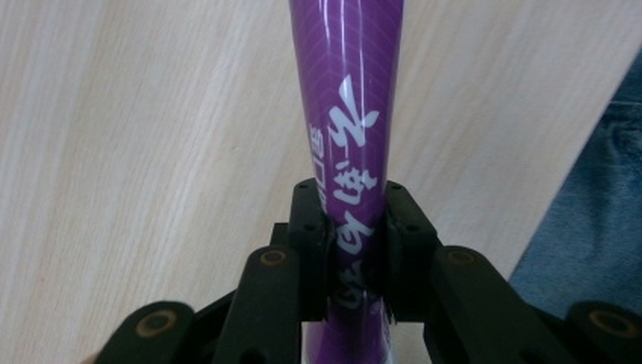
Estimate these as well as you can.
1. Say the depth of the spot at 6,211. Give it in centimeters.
13.0 centimeters.
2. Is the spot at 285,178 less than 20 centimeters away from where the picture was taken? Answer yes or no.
Yes.
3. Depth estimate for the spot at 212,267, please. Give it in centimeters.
13.7 centimeters.
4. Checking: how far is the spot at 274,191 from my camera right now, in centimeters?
13.1 centimeters.
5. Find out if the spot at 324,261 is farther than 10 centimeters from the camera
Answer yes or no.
No.
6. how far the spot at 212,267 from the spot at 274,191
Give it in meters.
0.042 meters.
